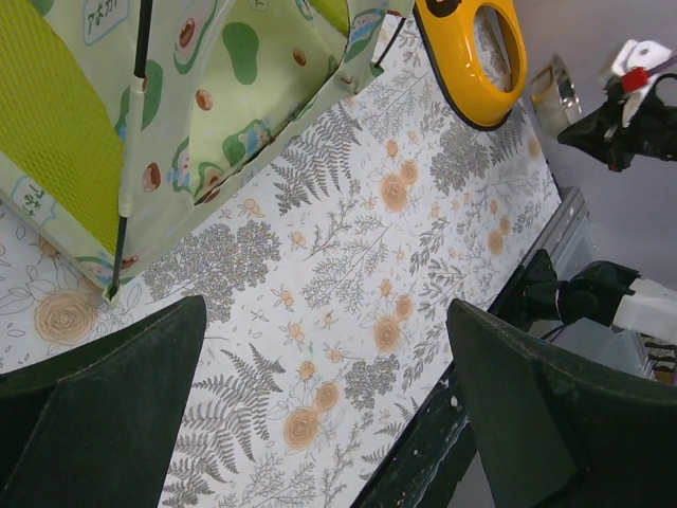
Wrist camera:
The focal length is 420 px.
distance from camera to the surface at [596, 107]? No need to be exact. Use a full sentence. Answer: The range from the camera to the surface at [596, 107] is 0.69 meters.
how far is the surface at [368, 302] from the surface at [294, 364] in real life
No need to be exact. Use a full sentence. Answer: A string stretched from the surface at [294, 364] to the surface at [368, 302] would measure 0.12 meters.
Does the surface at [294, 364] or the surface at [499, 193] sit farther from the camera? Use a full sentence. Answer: Of the surface at [294, 364] and the surface at [499, 193], the more remote from the camera is the surface at [499, 193].
